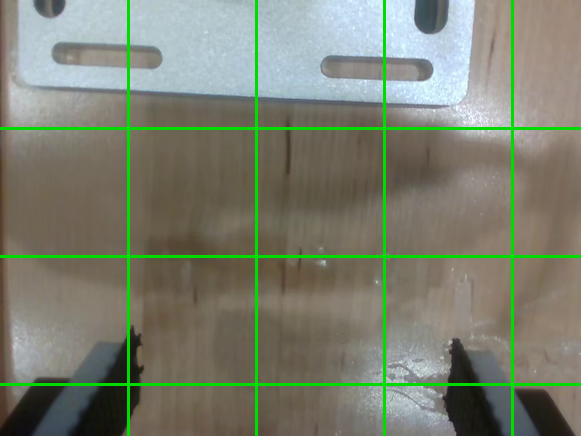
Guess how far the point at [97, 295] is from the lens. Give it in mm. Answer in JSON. {"answer_mm": 167}
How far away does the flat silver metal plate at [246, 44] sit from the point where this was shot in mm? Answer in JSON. {"answer_mm": 151}
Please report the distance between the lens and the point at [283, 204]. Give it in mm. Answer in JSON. {"answer_mm": 162}
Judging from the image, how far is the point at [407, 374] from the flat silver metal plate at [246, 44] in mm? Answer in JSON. {"answer_mm": 108}
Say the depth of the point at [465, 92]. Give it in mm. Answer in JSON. {"answer_mm": 153}
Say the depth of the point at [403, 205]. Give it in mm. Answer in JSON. {"answer_mm": 162}
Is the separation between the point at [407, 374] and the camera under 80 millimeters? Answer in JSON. {"answer": false}
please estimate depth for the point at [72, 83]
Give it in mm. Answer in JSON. {"answer_mm": 153}
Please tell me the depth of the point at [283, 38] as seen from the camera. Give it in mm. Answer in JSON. {"answer_mm": 150}
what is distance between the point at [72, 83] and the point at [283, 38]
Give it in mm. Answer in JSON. {"answer_mm": 59}
